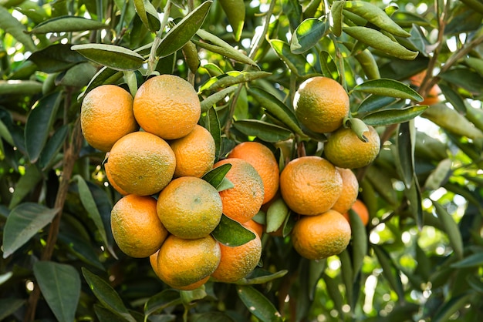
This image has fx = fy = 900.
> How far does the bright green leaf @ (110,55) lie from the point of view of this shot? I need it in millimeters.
In this image, the depth of the bright green leaf @ (110,55) is roughly 847 millimeters.
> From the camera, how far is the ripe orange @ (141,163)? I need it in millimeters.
The ripe orange @ (141,163) sits 819 millimeters from the camera.
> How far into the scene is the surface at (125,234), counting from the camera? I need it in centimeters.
The depth of the surface at (125,234) is 84.8 centimeters.
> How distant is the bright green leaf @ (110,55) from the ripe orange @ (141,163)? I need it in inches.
Measured in 3D, the distance from the ripe orange @ (141,163) to the bright green leaf @ (110,55) is 4.3 inches.
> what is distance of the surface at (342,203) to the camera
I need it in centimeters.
The range from the camera to the surface at (342,203) is 103.7 centimeters.
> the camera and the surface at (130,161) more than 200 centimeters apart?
No
